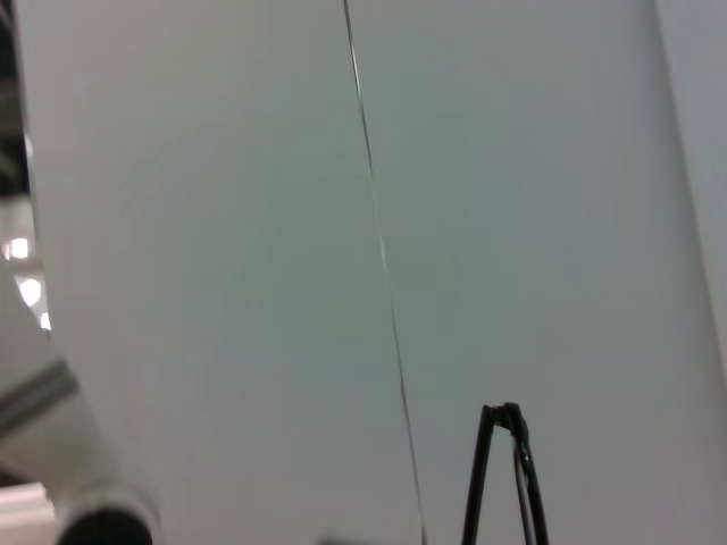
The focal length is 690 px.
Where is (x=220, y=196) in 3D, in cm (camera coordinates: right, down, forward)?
(-16.7, -8.6, 76.6)

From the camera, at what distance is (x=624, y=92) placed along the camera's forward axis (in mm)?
759

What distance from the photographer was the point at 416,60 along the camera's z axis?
770 millimetres

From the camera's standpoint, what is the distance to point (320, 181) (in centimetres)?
76.5

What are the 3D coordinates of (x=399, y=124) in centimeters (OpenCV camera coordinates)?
(3.1, -16.7, 76.8)

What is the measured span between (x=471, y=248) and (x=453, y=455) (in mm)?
227

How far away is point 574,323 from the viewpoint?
29.66 inches

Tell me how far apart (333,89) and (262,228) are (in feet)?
0.574

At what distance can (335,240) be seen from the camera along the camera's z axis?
2.497 feet

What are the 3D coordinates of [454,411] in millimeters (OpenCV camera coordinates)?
(91, 149, 748)

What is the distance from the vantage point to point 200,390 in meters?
0.750

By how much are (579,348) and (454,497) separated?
0.211 m

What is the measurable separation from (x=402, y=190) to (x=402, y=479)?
31.6 cm

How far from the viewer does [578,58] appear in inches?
30.03

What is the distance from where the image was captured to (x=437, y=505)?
29.26 inches

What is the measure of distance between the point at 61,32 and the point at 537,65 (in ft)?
1.741

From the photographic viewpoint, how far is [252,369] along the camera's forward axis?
752 mm

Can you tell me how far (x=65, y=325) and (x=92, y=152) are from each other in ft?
0.632
